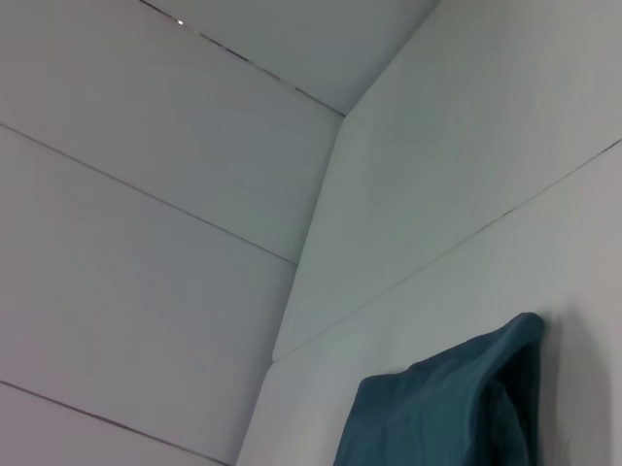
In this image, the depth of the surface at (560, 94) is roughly 54.2 centimetres.
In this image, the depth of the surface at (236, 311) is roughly 106.4 centimetres.
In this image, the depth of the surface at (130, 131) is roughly 107.4 centimetres.
